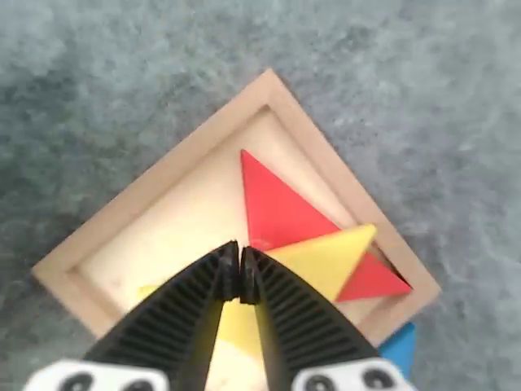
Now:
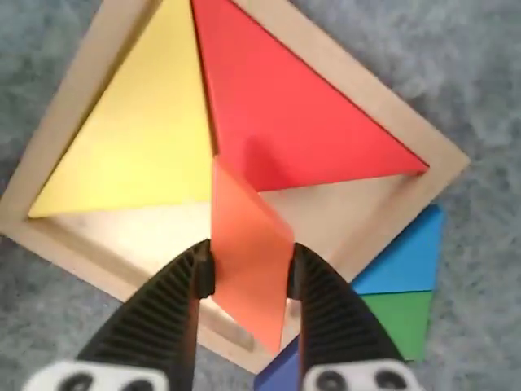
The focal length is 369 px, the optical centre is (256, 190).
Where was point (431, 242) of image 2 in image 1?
[405, 354]
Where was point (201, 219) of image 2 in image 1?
hidden
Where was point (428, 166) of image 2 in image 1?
[412, 289]
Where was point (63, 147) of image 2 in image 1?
[132, 215]
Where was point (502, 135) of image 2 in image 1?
[462, 276]
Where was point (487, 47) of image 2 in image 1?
[457, 211]
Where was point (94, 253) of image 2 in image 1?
[118, 315]
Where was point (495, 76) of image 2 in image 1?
[461, 232]
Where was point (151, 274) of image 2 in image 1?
hidden
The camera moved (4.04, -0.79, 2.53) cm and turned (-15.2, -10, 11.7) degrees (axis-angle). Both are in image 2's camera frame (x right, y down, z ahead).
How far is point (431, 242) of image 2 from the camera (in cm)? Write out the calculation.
Same point in image 1: (405, 354)
Lens distortion: small
Without the rotation = (405, 354) rotated by (15.2, 10, -11.7) degrees = (494, 217)
Shift in x = 494 - 431 = 63 px
Pixels from centre = 494 - 256 = 238 px
Depth = (focal length · move right - pixels from centre · move ahead) / shift = (369 · 4.04 - 238 · 2.53) / 63 = (1490.76 - 602.14) / 63 = 888.62 / 63 = 14.1 cm
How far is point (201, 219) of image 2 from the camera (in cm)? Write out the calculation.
Same point in image 1: hidden, so can't triangulate
Depth ≈ 14.1 cm
